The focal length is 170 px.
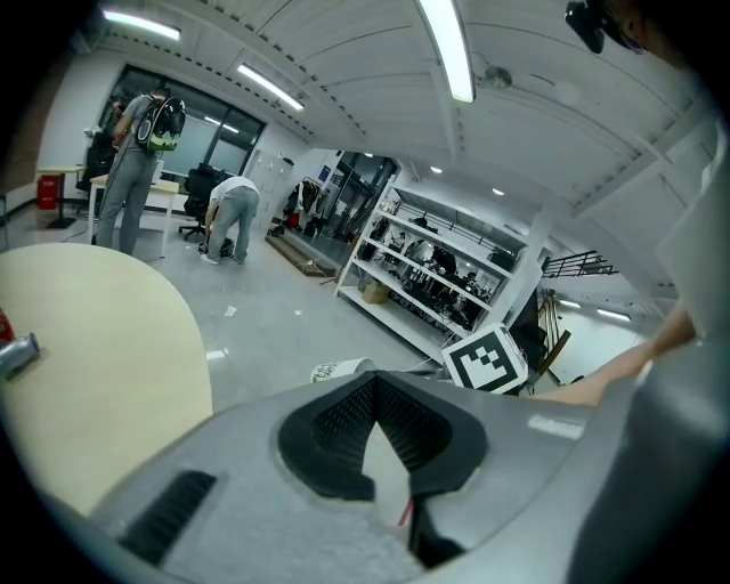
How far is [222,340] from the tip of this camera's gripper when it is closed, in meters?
1.428

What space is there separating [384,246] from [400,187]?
2.756 feet

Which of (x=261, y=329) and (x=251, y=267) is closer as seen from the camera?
(x=261, y=329)

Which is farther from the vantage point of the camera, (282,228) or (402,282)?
(282,228)

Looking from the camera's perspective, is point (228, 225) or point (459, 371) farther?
point (228, 225)

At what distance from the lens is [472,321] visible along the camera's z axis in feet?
7.018

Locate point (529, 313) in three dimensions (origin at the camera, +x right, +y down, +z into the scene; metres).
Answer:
(4.051, 0.656, 3.411)

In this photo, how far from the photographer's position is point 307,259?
311.2cm

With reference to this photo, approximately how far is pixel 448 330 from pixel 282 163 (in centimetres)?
475.6

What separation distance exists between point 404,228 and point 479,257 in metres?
1.323

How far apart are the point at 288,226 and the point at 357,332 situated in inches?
156.90

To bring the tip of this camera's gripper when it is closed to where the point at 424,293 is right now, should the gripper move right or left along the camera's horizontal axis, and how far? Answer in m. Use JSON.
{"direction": "right", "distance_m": 0.675}

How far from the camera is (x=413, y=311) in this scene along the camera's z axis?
266.1 centimetres

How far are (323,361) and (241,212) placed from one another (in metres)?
1.857

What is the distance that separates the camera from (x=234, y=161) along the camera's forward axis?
279.0 cm

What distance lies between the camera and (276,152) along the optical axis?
126.68 inches

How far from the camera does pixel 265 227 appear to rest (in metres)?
3.715

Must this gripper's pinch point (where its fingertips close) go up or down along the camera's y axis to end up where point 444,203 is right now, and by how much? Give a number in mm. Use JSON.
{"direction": "up", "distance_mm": 1046}

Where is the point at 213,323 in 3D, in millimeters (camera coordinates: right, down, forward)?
(-1227, 283, 1060)

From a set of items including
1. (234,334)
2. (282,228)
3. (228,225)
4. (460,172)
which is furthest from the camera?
(282,228)

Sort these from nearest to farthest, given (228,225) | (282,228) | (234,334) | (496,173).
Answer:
(234,334) < (228,225) < (496,173) < (282,228)

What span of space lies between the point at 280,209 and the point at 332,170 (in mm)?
2022

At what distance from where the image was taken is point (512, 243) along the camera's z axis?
1640 millimetres

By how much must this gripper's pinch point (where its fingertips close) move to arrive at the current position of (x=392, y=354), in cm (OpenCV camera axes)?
(25.8, 73.0, 181.6)

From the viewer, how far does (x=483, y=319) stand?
203.0cm

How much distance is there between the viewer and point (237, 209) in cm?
153.1

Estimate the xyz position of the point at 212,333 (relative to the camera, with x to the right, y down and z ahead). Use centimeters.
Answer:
(-116.0, 34.2, 98.1)
